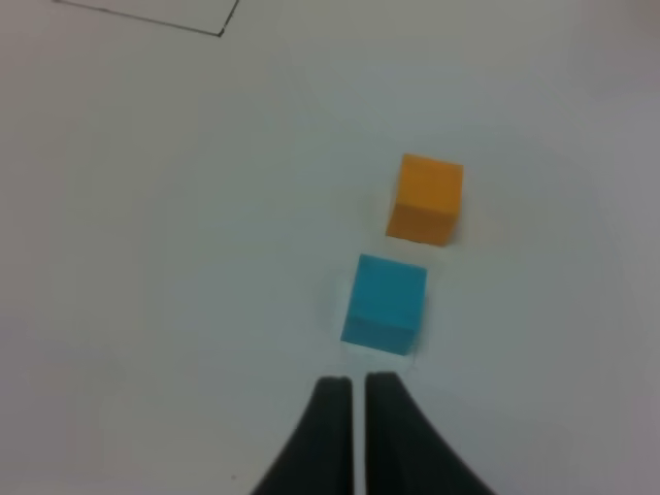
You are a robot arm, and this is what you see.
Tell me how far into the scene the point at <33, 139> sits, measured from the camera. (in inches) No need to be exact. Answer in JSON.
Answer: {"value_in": 17}
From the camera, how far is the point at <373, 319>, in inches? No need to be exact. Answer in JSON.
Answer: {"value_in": 13}
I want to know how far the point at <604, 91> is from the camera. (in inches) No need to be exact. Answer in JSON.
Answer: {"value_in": 20}
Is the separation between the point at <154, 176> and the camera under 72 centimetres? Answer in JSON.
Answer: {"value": true}
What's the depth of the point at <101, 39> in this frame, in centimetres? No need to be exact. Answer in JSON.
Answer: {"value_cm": 49}
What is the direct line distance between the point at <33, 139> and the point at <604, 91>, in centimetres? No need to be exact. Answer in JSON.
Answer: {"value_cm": 44}
